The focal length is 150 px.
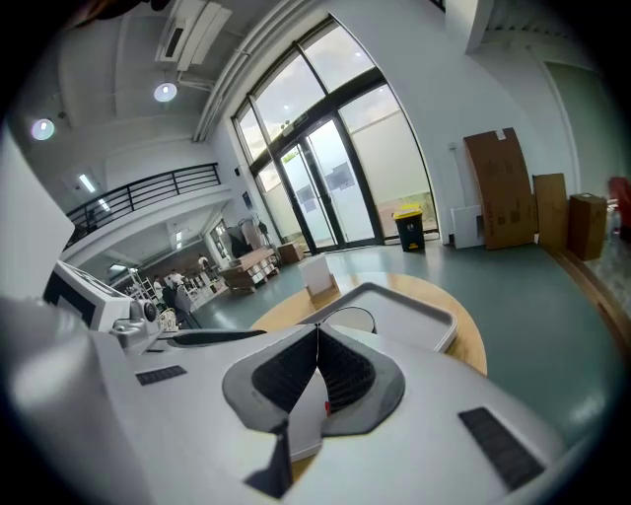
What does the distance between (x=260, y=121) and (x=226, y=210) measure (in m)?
2.854

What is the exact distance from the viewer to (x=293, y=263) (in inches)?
133.78

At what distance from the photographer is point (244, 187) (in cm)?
340.5

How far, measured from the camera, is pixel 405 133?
1577mm

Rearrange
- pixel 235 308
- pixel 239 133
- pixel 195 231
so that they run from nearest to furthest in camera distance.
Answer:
pixel 235 308 → pixel 239 133 → pixel 195 231

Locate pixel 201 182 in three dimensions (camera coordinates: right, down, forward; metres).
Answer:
(-3.289, -1.950, 3.405)

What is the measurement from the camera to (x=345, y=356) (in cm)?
7.1

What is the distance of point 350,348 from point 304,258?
3.415 m

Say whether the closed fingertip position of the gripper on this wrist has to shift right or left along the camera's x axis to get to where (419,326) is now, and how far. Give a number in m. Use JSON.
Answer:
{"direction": "right", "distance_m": 0.195}

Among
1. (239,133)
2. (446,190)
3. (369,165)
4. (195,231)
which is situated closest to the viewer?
(446,190)

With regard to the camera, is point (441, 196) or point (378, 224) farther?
point (378, 224)

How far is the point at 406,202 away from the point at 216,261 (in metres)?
6.257

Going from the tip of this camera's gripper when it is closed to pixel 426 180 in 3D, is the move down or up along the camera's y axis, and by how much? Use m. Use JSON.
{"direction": "up", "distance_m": 1.063}

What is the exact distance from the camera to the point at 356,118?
1.828 metres

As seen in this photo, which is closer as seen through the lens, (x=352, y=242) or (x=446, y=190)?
(x=446, y=190)

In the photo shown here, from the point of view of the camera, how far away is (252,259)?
9.053ft

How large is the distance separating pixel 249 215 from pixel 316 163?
2082mm

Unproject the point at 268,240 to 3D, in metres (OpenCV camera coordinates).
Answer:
(-1.144, -0.262, 3.429)

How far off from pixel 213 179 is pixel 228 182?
0.594 meters

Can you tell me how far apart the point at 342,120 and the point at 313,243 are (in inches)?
97.14

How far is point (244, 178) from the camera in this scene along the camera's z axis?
3.275 m

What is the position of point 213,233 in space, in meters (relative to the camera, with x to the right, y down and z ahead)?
(-3.912, -0.679, 4.956)

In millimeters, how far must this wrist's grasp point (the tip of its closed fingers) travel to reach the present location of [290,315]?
388

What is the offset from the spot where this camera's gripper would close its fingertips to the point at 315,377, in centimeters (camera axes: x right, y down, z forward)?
(0.5, 16.6, 10.7)

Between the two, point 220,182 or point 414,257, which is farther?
point 220,182

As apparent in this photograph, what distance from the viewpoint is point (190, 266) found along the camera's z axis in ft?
15.226

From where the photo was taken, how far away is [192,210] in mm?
3224
